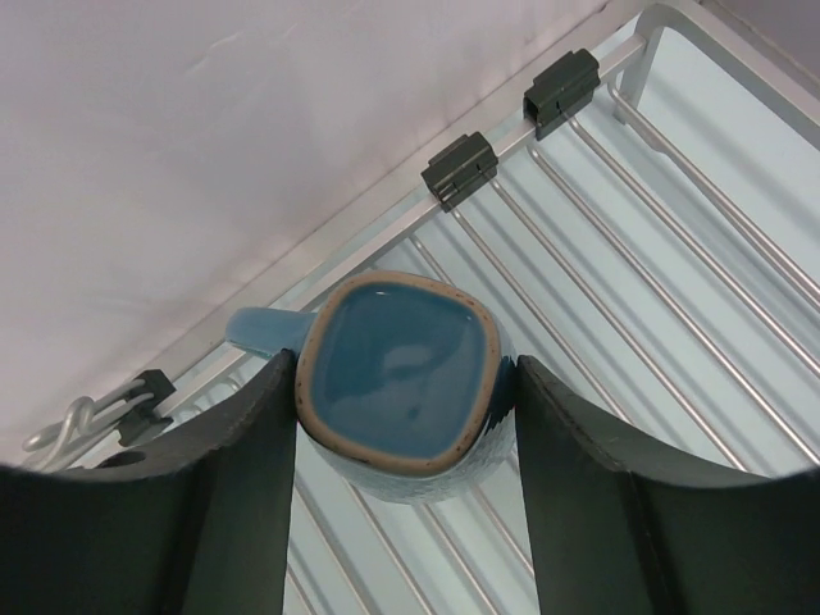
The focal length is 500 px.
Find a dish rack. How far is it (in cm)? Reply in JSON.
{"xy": [642, 253], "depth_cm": 26.6}
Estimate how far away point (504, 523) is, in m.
0.254
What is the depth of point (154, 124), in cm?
19.7
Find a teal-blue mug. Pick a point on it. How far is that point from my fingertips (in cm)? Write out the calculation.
Where the fingertips would meet: at (411, 367), depth ≈ 14.9 cm
Teal-blue mug: at (405, 365), depth ≈ 12.8 cm
Ahead = object depth - fingertip depth = 12.8 - 14.9 = -2.1 cm
Right of the fingertips ≈ -0.1 cm
Down from the fingertips ≈ -0.3 cm
Distance = sqrt(ahead^2 + right^2 + down^2) = sqrt((-2.1)^2 + (-0.1)^2 + (-0.3)^2) = 2.1 cm
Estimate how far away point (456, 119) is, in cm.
32.2
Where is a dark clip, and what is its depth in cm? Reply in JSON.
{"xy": [561, 90], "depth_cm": 20.2}
